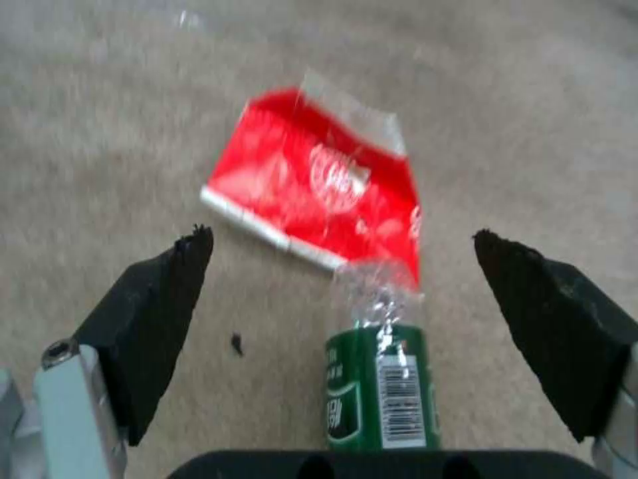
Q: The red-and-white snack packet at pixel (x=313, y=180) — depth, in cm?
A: 25.0cm
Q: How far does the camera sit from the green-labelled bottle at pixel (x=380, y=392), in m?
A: 0.175m
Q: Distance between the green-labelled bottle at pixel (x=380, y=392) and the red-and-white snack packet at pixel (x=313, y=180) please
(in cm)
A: 12.8cm
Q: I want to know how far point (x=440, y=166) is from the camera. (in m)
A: 0.337m
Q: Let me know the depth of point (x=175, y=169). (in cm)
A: 26.0cm
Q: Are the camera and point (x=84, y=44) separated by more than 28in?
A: nope
